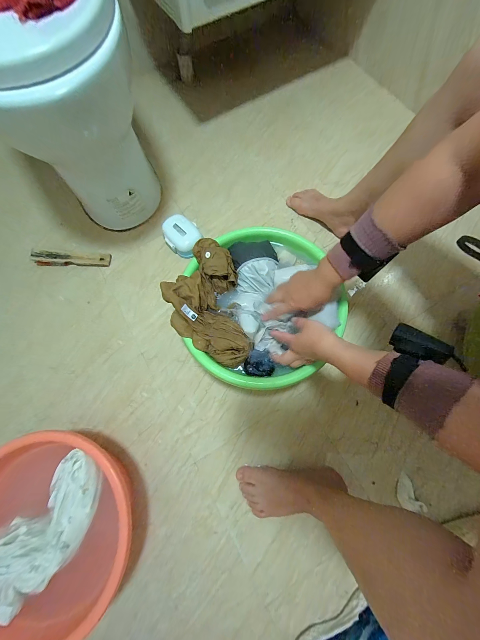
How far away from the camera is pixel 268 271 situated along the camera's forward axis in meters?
0.537

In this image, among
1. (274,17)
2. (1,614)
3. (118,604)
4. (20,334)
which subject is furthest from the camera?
(274,17)

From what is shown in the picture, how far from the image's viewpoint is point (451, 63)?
29.20 inches

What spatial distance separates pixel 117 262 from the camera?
27.34 inches

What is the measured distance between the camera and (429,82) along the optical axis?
0.788m

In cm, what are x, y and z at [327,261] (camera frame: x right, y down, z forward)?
(14.5, -9.7, 39.3)

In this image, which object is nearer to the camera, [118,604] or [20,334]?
[118,604]

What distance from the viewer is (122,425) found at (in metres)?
0.577

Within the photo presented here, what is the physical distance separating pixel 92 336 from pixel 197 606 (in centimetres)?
64.3

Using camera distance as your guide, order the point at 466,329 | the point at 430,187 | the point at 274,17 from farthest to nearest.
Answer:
the point at 274,17 > the point at 466,329 > the point at 430,187

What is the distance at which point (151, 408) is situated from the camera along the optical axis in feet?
1.918

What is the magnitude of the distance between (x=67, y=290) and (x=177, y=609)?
2.615 ft

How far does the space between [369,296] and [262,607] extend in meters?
0.758

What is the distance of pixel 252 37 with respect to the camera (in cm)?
79.1

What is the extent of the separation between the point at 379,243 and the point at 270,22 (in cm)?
92.6

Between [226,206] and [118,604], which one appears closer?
[118,604]

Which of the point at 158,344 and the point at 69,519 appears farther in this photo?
the point at 158,344

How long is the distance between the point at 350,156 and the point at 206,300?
68.3 cm

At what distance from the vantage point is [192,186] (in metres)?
0.780

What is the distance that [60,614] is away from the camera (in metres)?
0.426

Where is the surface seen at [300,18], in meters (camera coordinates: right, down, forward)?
(0.191, -0.945, 0.743)

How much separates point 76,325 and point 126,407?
26.9 centimetres

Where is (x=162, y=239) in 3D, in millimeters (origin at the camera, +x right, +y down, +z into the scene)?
(-231, -241, 709)
